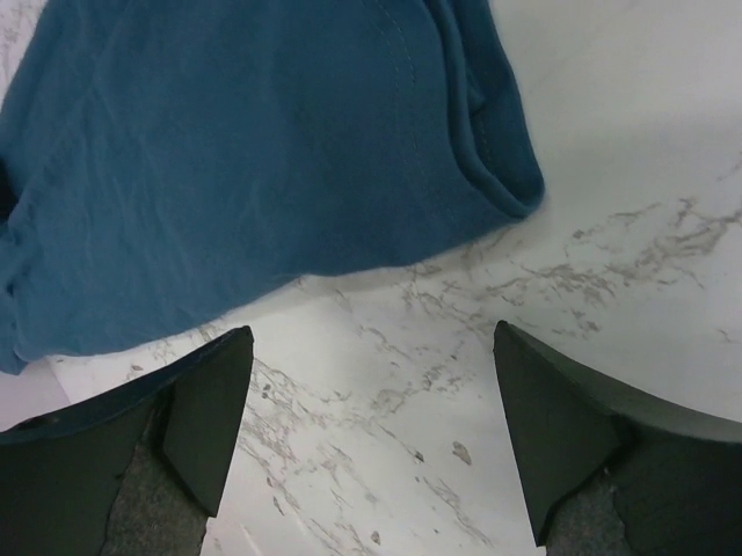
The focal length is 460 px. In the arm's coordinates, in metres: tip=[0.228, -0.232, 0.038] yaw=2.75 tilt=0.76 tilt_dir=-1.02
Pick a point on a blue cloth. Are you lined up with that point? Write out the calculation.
Blue cloth: pixel (204, 153)
Going straight down, the gripper lands at: (418, 304)
Offset right in the image ≈ -0.102 m
Offset up in the image ≈ 0.045 m
Image right, in the arm's axes = (cos(yaw), sin(yaw)) = (cos(2.75), sin(2.75)) = (-0.924, 0.382)
Image up, in the arm's axes = (-sin(yaw), cos(yaw)) = (-0.382, -0.924)
Move = offset right × image right + offset up × image up = -0.102 × (-0.924, 0.382) + 0.045 × (-0.382, -0.924) = (0.077, -0.081) m
Goal = tip + move = (0.228, -0.232) + (0.077, -0.081) = (0.305, -0.313) m
Distance to move = √(0.077² + (-0.081)²) = 0.112 m
Lined up (within 0.02 m)? 0.112 ≥ 0.02, so no
